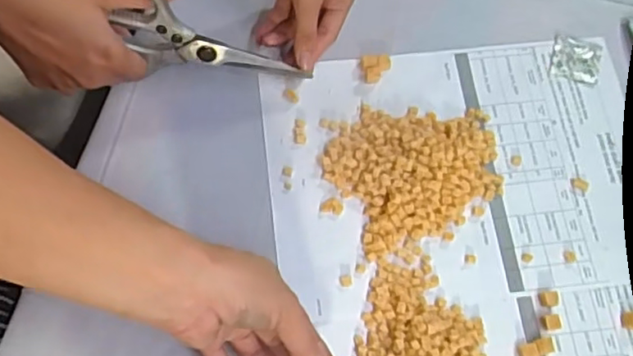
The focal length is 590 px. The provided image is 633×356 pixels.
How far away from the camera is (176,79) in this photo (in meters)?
0.488

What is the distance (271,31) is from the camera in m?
0.475

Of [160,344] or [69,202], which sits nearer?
[69,202]

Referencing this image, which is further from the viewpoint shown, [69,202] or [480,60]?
[480,60]

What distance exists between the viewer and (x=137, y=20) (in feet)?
1.365

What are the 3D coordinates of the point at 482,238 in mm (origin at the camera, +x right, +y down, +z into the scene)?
(124, 45, 446)

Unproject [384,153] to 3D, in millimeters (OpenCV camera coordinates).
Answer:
(52, -18, 453)

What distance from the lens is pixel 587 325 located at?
42.5 cm

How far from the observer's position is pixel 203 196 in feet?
1.481

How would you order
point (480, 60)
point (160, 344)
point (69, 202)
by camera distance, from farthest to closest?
point (480, 60), point (160, 344), point (69, 202)

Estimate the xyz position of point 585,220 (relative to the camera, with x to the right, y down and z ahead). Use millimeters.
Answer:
(205, 32, 454)

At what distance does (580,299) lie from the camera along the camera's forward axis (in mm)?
431

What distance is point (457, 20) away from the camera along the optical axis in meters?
0.516

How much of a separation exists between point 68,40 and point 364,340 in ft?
0.922

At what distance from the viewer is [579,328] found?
0.424m

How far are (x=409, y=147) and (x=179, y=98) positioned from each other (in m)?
0.189

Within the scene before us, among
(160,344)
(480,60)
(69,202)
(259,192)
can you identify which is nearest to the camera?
(69,202)

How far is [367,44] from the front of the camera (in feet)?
1.648

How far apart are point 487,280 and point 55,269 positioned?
293 mm

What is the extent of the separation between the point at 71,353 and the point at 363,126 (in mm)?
267

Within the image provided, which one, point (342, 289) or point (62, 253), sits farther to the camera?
point (342, 289)

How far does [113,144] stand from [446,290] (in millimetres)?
274

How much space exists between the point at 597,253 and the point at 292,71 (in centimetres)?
26.7
